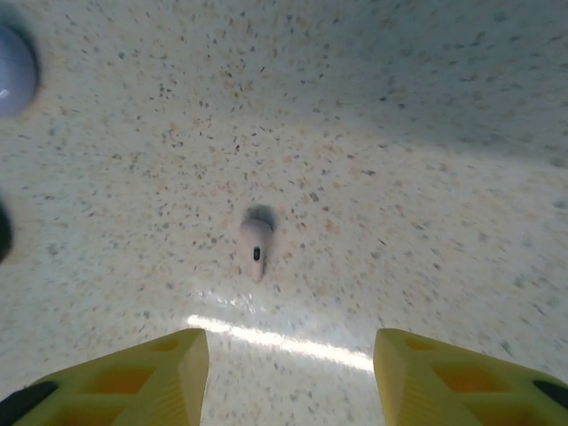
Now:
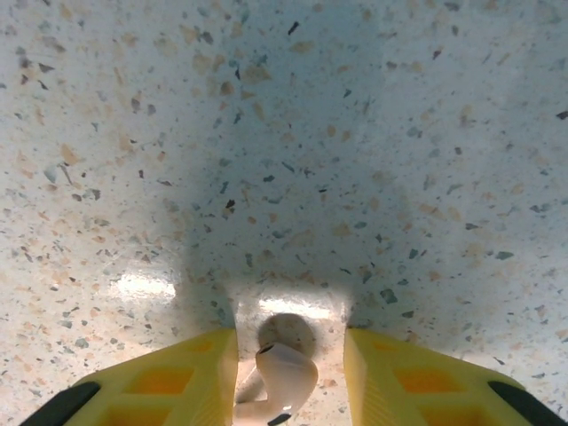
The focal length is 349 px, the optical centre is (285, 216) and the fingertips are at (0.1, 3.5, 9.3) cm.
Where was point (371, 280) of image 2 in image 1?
[304, 187]
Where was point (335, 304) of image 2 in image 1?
[287, 201]
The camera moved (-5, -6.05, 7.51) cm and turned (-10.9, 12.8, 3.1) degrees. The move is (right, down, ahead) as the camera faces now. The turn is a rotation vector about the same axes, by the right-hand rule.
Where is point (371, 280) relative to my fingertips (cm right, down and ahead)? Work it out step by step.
Match in image 1: (304, 187)
Lens distortion: small
With the camera's turn undone = (304, 187) rotated by (10.9, -12.8, -3.1) degrees = (221, 118)
Shift in y = 118 − 280 = -162 px
Pixels from centre = 118 − 216 = -98 px
Depth = (focal length × move down − pixels from centre × move ahead) ÷ shift = (349 × (-6.05) − (-98) × 7.51) ÷ (-162) = (-2111.45 − (-735.98)) ÷ (-162) = -1375.47 ÷ (-162) = 8.5 cm
Right of the camera = (x − centre x) × depth ÷ focal length = (371 − 285) × 8.5 ÷ 349 = 2.1 cm
Down from the camera = (y − centre y) × depth ÷ focal length = (280 − 216) × 8.5 ÷ 349 = 1.6 cm
From the fingertips = (right, down, depth) − fingertips = (2.1, 1.6, 8.5) − (0.1, 3.5, 9.3) = (2.0, -1.9, -0.8) cm
Between the fingers? no
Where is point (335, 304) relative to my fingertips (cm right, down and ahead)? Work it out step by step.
Match in image 1: (287, 201)
Lens distortion: small
With the camera's turn undone = (287, 201) rotated by (10.9, -12.8, -3.1) degrees = (204, 134)
Shift in y = 134 − 304 = -170 px
Pixels from centre = 134 − 216 = -82 px
Depth = (focal length × move down − pixels from centre × move ahead) ÷ shift = (349 × (-6.05) − (-82) × 7.51) ÷ (-170) = (-2111.45 − (-615.82)) ÷ (-170) = -1495.63 ÷ (-170) = 8.8 cm
Right of the camera = (x − centre x) × depth ÷ focal length = (335 − 285) × 8.8 ÷ 349 = 1.3 cm
Down from the camera = (y − centre y) × depth ÷ focal length = (304 − 216) × 8.8 ÷ 349 = 2.2 cm
From the fingertips = (right, down, depth) − fingertips = (1.3, 2.2, 8.8) − (0.1, 3.5, 9.3) = (1.2, -1.3, -0.5) cm
Between the fingers? maybe
